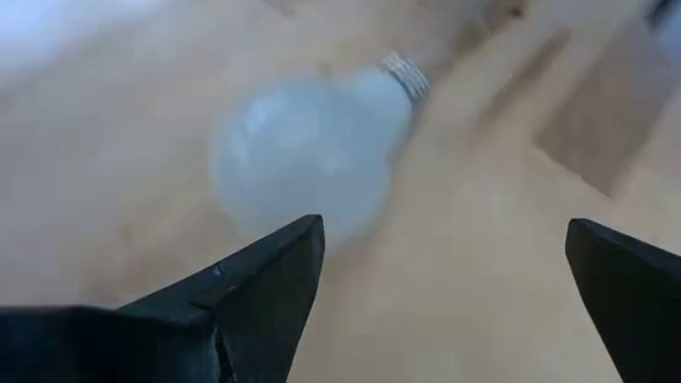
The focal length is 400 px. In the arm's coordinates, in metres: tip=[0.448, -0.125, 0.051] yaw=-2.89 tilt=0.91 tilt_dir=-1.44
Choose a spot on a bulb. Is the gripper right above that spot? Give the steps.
Bulb: pixel (308, 142)
Spot straight below the gripper: (403, 286)
Gap right in the image ~ -0.045 m
Gap up in the image ~ 0.067 m
Image right, in the arm's axes = (cos(yaw), sin(yaw)) = (cos(-2.89), sin(-2.89)) = (-0.969, -0.249)
Image up, in the arm's axes = (-sin(yaw), cos(yaw)) = (0.249, -0.969)
Move = gap right * image right + gap up * image up = -0.045 * (-0.969, -0.249) + 0.067 * (0.249, -0.969) = (0.060, -0.054) m
New position = tip + move = (0.448, -0.125) + (0.060, -0.054) = (0.508, -0.179) m
Length of the move = sqrt(0.060**2 + (-0.054)**2) = 0.081 m
Lined up (within 0.02 m)? 0.081 >= 0.02, so no
